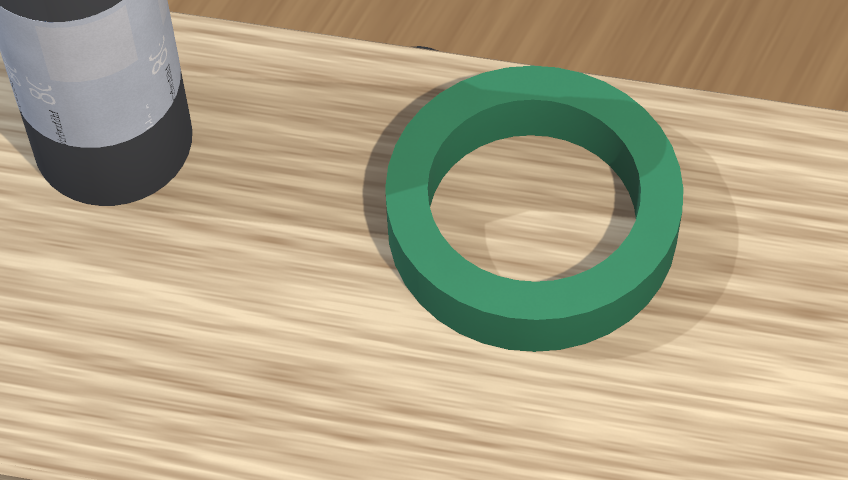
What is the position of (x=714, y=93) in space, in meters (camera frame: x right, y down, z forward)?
(0.110, -0.055, 0.815)

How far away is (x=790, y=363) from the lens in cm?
75.7

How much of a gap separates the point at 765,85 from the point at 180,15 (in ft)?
1.300

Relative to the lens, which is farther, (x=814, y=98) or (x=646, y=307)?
(x=814, y=98)

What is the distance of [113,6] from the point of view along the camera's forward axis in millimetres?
697

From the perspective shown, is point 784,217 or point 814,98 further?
point 814,98

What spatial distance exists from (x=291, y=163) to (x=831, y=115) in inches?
8.01

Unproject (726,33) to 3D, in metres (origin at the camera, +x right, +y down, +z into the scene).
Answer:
(0.160, -0.109, 1.141)

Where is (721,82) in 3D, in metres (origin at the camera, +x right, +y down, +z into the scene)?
(0.156, -0.082, 1.126)

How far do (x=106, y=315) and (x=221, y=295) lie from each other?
42mm

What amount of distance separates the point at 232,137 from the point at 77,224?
6.7cm

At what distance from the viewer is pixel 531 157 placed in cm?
80.2

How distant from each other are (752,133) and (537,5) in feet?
1.189

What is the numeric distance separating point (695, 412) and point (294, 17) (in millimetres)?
470

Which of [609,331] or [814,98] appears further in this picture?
[814,98]

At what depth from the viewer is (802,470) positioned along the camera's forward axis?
737mm

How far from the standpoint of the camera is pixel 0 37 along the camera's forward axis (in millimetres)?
722

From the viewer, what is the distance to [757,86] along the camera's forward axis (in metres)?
1.124

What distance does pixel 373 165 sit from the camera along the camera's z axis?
80.1 centimetres

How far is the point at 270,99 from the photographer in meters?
0.817

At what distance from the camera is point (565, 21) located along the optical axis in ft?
3.762
